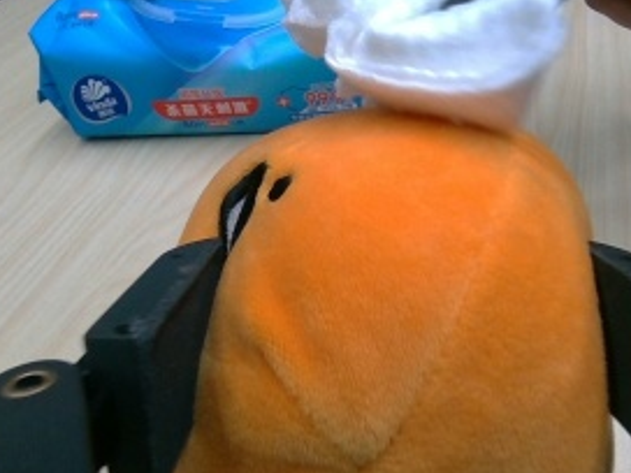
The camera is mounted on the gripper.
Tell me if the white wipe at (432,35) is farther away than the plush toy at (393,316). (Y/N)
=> Y
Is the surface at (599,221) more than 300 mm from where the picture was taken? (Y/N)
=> N
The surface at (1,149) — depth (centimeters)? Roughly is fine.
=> Approximately 33 cm
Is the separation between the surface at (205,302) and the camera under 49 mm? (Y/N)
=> N
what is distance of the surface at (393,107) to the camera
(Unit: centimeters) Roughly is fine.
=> Approximately 10 cm
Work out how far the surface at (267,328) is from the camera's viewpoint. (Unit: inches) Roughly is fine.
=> Approximately 3 in
